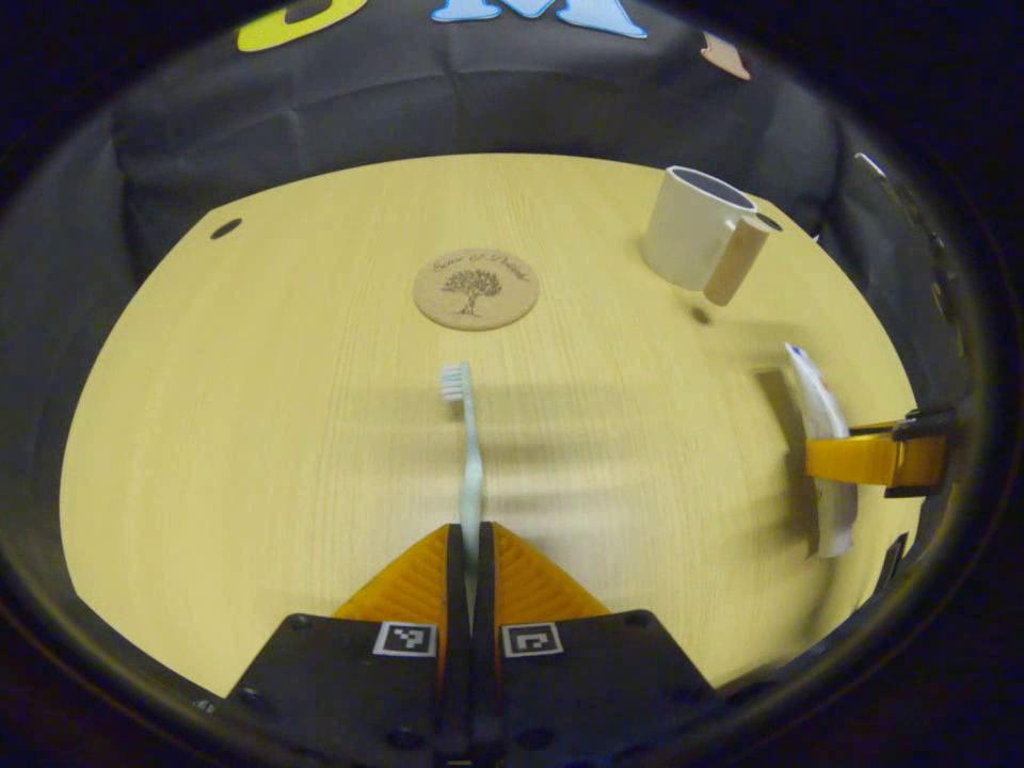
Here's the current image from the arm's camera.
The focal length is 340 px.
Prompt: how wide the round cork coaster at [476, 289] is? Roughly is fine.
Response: 10 centimeters.

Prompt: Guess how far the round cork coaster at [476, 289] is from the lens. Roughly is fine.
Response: 25 centimeters.

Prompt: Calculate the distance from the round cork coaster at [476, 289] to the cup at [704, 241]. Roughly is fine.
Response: 20 centimeters.

